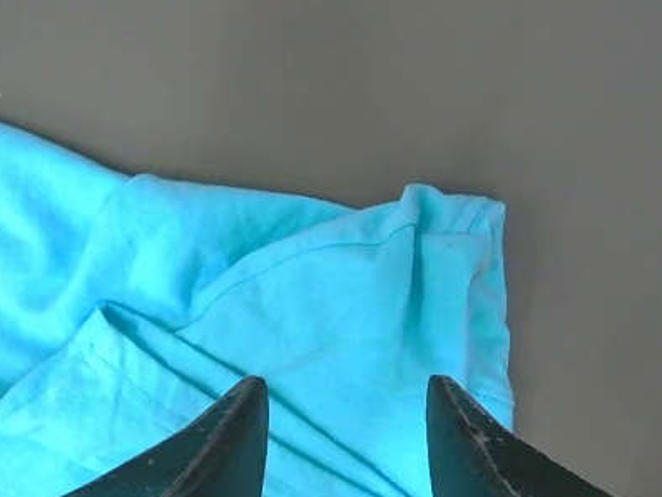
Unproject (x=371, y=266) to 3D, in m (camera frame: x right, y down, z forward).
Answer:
(0.014, 0.006, 0.223)

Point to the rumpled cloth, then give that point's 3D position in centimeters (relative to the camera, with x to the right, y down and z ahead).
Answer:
(298, 313), at (-1.1, 2.3, 23.3)

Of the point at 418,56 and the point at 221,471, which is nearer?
the point at 221,471

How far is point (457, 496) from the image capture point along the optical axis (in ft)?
0.331

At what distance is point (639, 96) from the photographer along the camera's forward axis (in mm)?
242

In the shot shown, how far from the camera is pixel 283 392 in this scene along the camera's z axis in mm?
240

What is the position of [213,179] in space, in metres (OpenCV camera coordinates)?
(-0.045, -0.026, 0.259)

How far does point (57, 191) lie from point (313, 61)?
0.358 ft

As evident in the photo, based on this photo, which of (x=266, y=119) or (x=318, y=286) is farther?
(x=266, y=119)

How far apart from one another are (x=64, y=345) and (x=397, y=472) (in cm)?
13.3

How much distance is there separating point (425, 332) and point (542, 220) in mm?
66

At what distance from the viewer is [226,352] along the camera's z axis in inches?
9.43

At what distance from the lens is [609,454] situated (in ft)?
0.784

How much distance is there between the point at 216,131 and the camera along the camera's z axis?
259 mm

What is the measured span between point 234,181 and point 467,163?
0.292 ft

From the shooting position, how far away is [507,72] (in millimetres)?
248

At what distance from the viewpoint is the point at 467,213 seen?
0.226 metres

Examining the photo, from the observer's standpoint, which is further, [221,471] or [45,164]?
[45,164]
